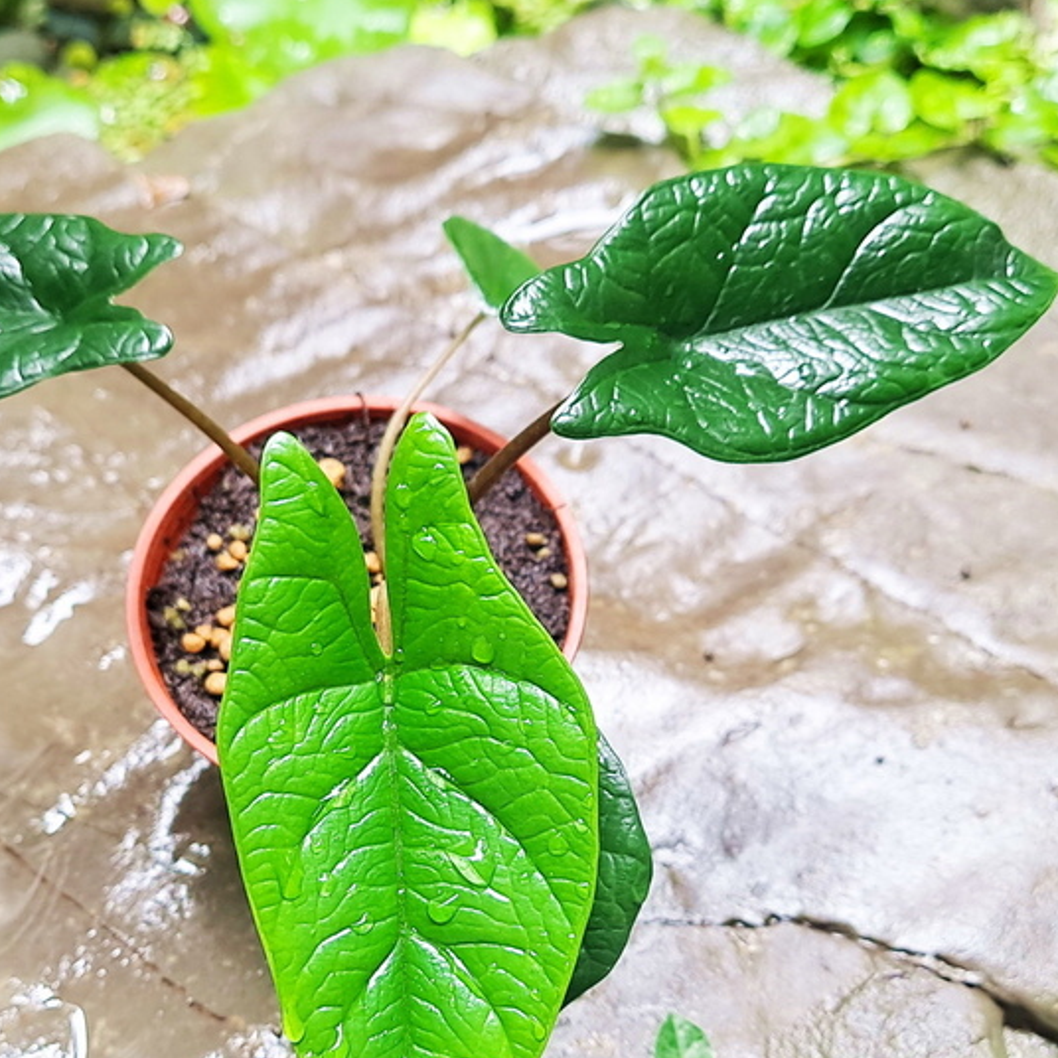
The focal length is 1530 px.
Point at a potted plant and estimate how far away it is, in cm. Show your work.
Pixel: (427, 640)
Edges: (265, 944), (741, 166)
Apparent size = sqrt((741 - 265)^2 + (944 - 166)^2) = 912 px
Real size: about 14.1 cm
Depth = focal length * real size / apparent size = 1530 * 14.1 / 912 = 23.7 cm
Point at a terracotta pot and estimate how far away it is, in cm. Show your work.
Pixel: (210, 472)
Edges: (125, 583), (541, 472)
Apparent size = sqrt((541 - 125)^2 + (583 - 472)^2) = 431 px
Real size: about 9.4 cm
Depth = focal length * real size / apparent size = 1530 * 9.4 / 431 = 33.4 cm
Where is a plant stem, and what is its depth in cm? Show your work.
Pixel: (395, 437)
Edges: (377, 571), (478, 312)
Apparent size = sqrt((478 - 377)^2 + (571 - 312)^2) = 278 px
Real size: about 5.7 cm
Depth = focal length * real size / apparent size = 1530 * 5.7 / 278 = 31.4 cm
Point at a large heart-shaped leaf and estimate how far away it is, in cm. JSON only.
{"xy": [405, 812], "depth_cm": 23.5}
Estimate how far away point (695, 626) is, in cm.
37.7
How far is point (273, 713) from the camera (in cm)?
23.1
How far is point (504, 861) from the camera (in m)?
0.231
